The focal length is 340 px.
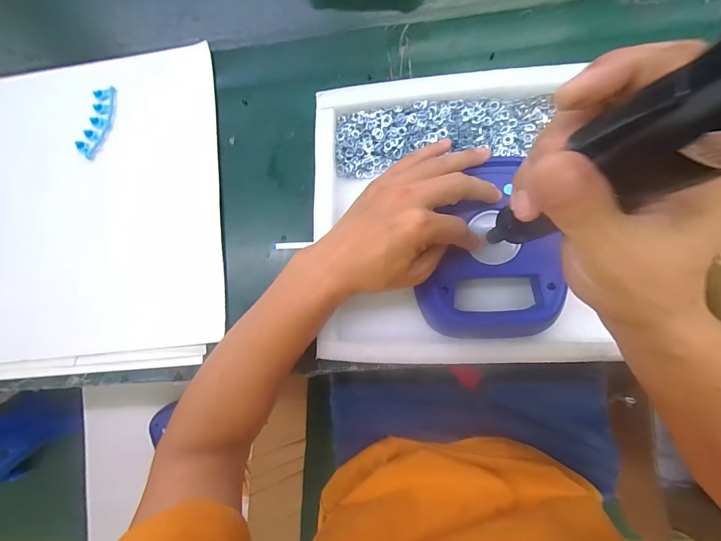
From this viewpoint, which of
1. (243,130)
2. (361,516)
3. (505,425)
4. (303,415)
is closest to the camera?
(361,516)

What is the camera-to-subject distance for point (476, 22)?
1.355 ft

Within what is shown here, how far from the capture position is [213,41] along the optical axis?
0.436 meters

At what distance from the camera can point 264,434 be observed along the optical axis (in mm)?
822

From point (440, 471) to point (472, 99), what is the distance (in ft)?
1.444

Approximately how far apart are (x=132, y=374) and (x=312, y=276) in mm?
277

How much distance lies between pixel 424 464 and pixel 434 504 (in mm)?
43

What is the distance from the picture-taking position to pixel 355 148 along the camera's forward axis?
377 mm

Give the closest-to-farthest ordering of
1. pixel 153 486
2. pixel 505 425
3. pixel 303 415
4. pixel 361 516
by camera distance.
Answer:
pixel 153 486
pixel 361 516
pixel 505 425
pixel 303 415

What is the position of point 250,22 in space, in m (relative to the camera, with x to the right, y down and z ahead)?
(-0.142, -0.322, 0.444)

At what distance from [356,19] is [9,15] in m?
0.569

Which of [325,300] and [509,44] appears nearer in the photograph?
[325,300]

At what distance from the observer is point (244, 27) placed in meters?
0.444

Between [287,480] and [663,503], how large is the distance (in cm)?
76.0

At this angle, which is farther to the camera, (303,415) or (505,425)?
(303,415)

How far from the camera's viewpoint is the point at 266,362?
31.3 centimetres

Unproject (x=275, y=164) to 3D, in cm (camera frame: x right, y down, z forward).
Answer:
(-10.5, -13.0, 42.0)

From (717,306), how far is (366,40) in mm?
466

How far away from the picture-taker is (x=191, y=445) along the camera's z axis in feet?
1.049

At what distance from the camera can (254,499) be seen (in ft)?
2.614

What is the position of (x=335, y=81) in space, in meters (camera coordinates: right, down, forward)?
(-0.031, -0.233, 0.421)

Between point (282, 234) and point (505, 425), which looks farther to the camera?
point (505, 425)

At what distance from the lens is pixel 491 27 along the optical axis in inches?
16.10
